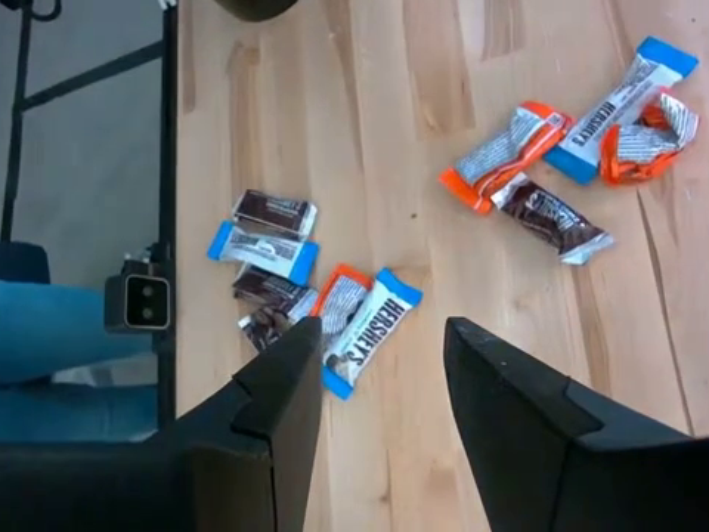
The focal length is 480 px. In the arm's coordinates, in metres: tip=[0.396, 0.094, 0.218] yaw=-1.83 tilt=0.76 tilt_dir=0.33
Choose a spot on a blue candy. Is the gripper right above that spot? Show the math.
Blue candy: pixel (368, 328)
Spot straight below the gripper: (528, 371)
Gap right in the image ~ -0.099 m
Gap up in the image ~ 0.029 m
Image right, in the arm's axes = (cos(yaw), sin(yaw)) = (cos(-1.83), sin(-1.83)) = (-0.256, -0.967)
Image up, in the arm's axes = (-sin(yaw), cos(yaw)) = (0.967, -0.256)
Move = gap right * image right + gap up * image up = -0.099 * (-0.256, -0.967) + 0.029 * (0.967, -0.256) = (0.053, 0.088) m
Goal = tip + move = (0.396, 0.094) + (0.053, 0.088) = (0.449, 0.182) m
Distance to move = sqrt(0.053**2 + 0.088**2) = 0.103 m
Lined up (within 0.02 m)? 0.103 >= 0.02, so no
